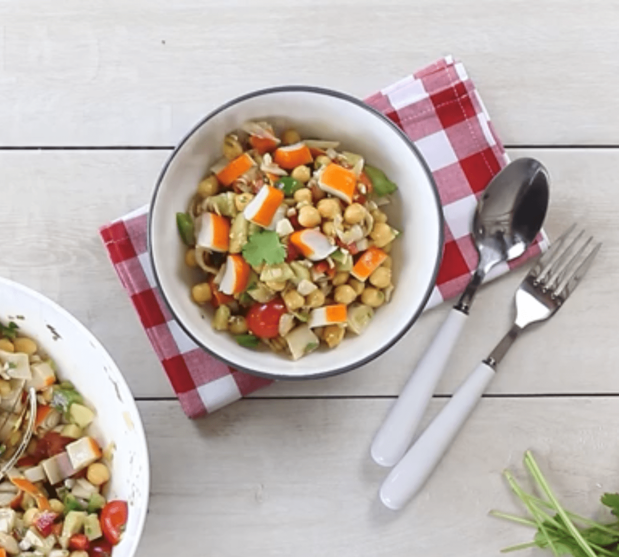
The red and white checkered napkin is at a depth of 87.0 centimetres.
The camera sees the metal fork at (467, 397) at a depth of 85.7 centimetres.
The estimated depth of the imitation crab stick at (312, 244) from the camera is 79.6 centimetres.
